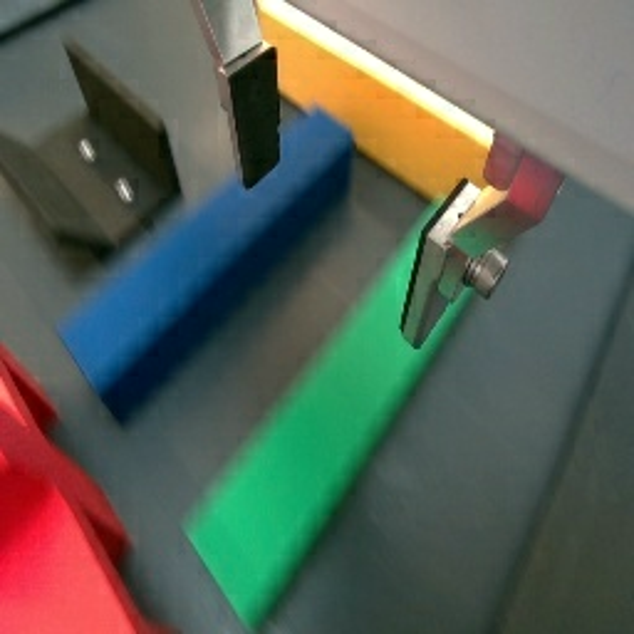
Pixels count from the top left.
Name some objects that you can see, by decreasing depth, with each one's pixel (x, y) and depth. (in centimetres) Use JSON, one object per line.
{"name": "black metal bracket", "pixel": [100, 179], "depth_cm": 28.8}
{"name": "yellow block", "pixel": [427, 142], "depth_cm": 26.3}
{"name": "blue block", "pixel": [167, 298], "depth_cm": 20.5}
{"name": "green block", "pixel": [253, 531], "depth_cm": 15.7}
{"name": "red plastic part", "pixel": [55, 575], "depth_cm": 12.1}

